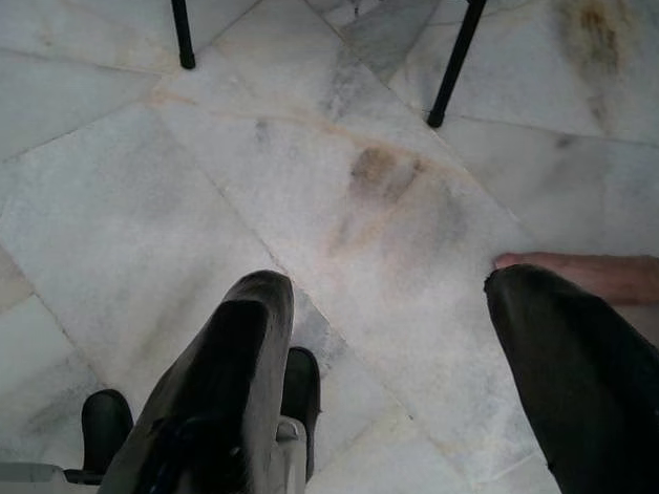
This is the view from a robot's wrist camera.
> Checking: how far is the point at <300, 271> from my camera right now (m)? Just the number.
0.658
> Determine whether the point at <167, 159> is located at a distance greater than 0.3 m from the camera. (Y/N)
Y
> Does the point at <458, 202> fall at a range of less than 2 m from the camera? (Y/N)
Y
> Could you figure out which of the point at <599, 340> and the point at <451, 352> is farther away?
point at <451, 352>
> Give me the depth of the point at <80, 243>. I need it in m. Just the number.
0.673
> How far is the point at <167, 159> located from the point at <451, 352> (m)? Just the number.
0.542
